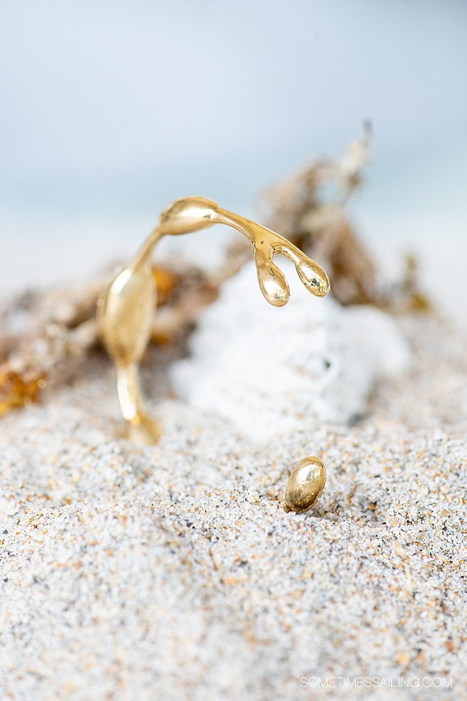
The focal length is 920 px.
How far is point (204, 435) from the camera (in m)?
0.208
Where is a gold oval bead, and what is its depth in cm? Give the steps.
Location: (305, 484)
Edges: (293, 510), (317, 458)
Apparent size = √((317 − 293)² + (510 − 458)²) = 57 px
True size ≈ 1.1 cm
Distance from the camera = focal length × true size / apparent size = 920 × 1.1 / 57 = 17.8 cm
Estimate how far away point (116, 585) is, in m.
0.162
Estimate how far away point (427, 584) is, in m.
0.168
